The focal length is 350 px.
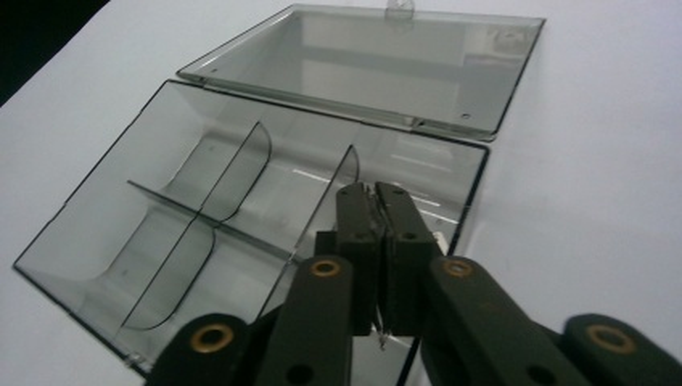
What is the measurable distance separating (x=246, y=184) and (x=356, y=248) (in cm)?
13.8

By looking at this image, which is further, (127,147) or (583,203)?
(127,147)

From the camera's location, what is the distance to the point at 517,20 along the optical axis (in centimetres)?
21.4

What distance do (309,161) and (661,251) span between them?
0.161 metres

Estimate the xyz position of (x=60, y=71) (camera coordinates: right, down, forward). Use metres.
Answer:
(-0.281, -0.121, 0.348)

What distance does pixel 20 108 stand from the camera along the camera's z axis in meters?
0.333

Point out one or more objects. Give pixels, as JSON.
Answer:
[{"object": "open clear organizer box", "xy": [201, 234]}]

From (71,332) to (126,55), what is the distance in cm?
25.4

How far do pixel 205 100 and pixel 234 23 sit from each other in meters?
0.141

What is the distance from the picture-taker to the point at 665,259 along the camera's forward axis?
134 millimetres

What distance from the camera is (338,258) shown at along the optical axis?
75mm

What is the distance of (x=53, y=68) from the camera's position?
0.355 meters

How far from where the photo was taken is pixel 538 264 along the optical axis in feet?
0.476

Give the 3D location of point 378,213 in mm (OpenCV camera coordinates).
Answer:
(11, 6, 97)

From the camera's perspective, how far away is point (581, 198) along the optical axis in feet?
0.504

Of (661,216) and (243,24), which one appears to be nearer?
(661,216)

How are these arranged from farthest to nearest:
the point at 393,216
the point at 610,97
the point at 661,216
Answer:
the point at 610,97
the point at 661,216
the point at 393,216

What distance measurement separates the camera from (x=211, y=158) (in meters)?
0.224
